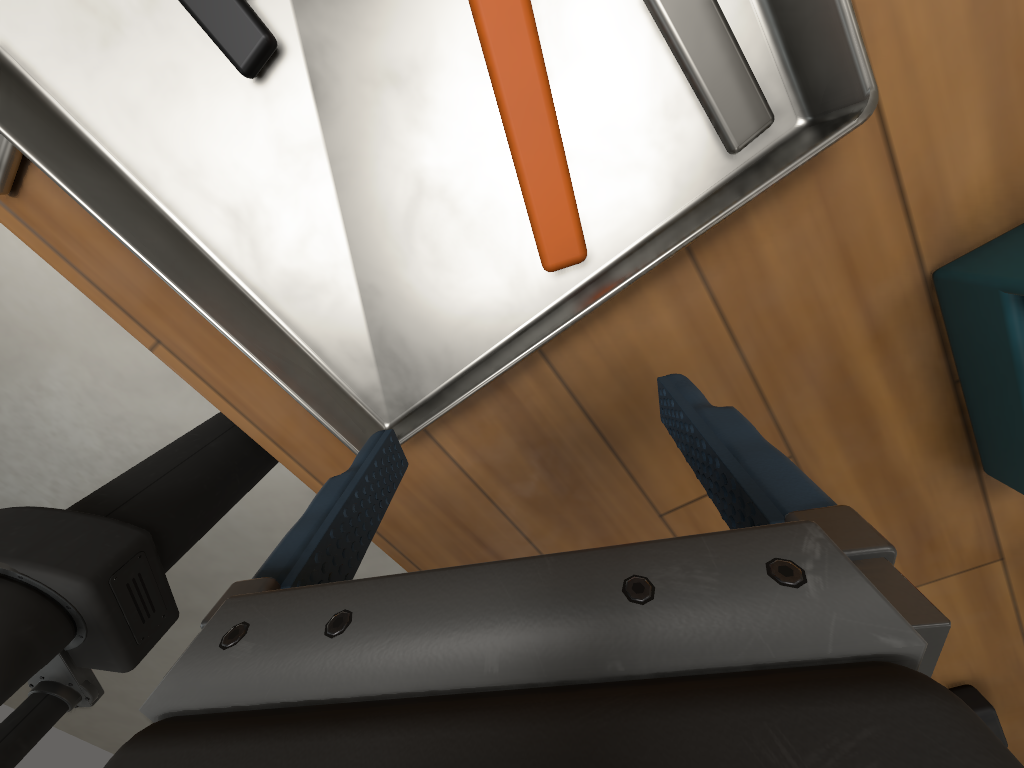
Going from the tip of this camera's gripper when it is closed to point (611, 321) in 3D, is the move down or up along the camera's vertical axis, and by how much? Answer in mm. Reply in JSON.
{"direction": "up", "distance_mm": 62}

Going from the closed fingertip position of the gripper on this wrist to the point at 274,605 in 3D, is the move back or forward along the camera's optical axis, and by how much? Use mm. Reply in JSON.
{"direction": "back", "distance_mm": 84}

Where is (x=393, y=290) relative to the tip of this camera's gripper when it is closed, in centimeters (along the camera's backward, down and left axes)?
(-10.4, -8.3, 8.9)

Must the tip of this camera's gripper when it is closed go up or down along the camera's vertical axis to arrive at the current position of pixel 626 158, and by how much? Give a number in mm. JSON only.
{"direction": "up", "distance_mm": 152}

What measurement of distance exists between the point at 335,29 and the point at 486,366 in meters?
0.207

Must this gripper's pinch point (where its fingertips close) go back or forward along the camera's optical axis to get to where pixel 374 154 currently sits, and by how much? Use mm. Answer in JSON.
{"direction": "forward", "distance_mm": 69}

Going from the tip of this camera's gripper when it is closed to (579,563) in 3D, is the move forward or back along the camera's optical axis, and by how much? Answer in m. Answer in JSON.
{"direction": "back", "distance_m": 0.092}

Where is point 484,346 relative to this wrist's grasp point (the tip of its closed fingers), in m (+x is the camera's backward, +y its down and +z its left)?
(-0.118, -0.045, 0.025)

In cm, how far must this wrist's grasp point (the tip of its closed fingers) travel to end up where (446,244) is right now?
15.0

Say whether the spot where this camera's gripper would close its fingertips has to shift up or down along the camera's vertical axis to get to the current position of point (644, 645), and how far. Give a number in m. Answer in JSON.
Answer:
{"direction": "down", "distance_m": 0.018}

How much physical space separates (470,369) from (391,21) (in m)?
0.205

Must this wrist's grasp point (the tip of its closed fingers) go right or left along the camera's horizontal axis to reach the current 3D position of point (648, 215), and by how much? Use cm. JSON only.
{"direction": "right", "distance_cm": 8.2}

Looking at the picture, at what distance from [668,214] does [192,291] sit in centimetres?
30.3

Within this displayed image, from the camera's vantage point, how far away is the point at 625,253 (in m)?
0.239

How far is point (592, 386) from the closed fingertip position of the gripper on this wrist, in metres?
0.146

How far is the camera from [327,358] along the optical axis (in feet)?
0.924

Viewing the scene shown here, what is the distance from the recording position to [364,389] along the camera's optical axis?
0.956ft

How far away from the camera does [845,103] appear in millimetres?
181

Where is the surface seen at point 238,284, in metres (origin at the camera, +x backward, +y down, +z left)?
(-0.259, -0.071, 0.195)

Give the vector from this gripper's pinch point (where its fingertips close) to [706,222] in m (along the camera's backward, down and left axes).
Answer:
(-0.042, -0.104, -0.100)
